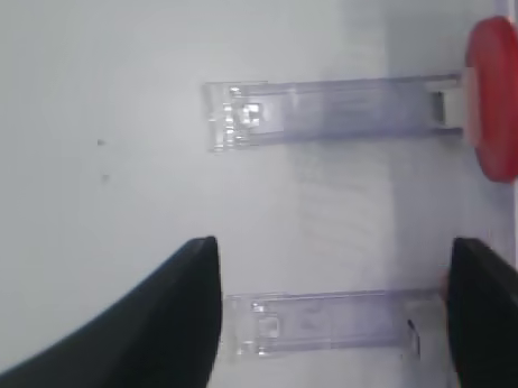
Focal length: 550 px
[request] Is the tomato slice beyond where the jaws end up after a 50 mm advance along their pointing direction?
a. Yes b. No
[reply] a
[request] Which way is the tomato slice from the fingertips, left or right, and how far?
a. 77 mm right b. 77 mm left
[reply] a
